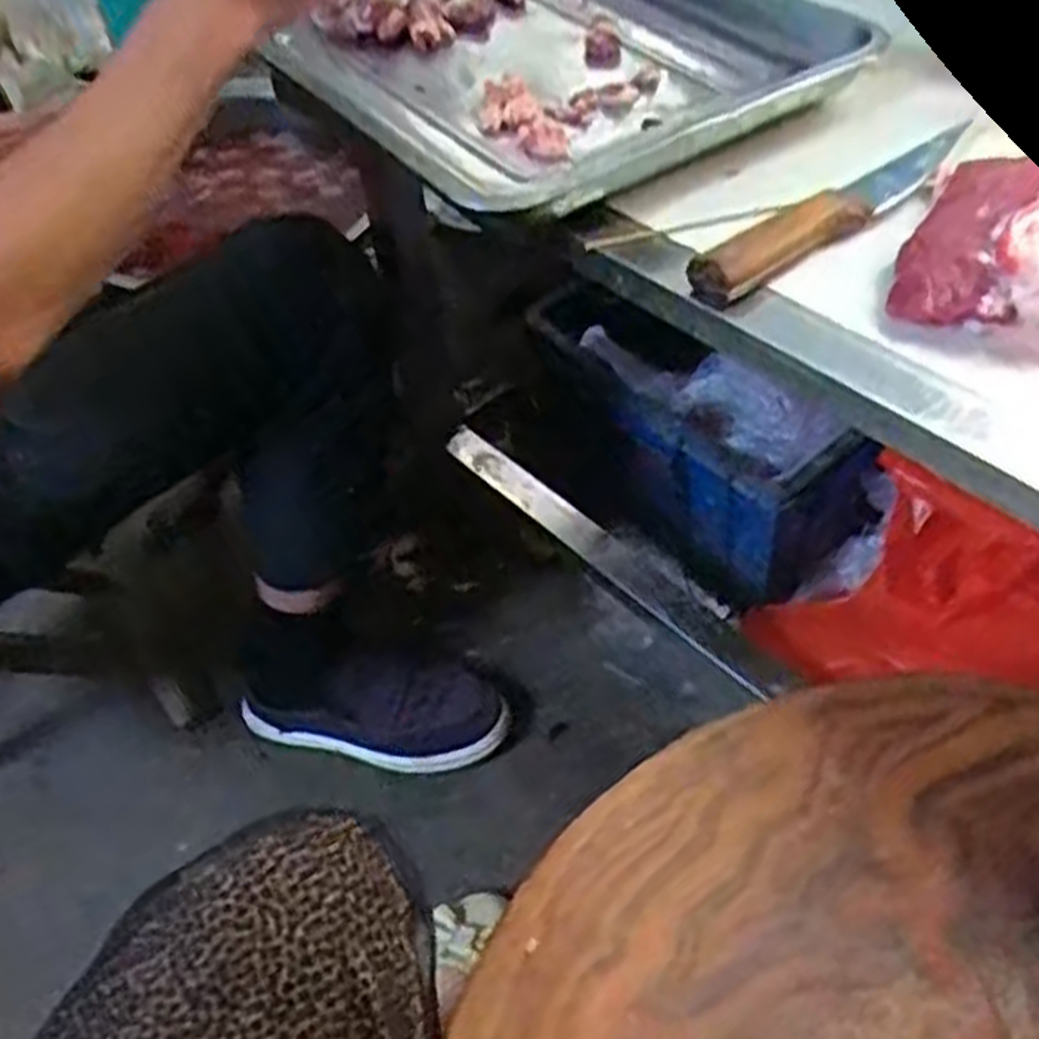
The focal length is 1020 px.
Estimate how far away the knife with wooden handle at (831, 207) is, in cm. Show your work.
Opposite edges: (688, 280), (968, 125)
Physical size ≈ 18.4 cm
Apparent size = √((968 − 688)² + (280 − 125)²) = 320 px
Distance = focal length × physical size ÷ apparent size = 1020 × 18.4 ÷ 320 = 58.6 cm
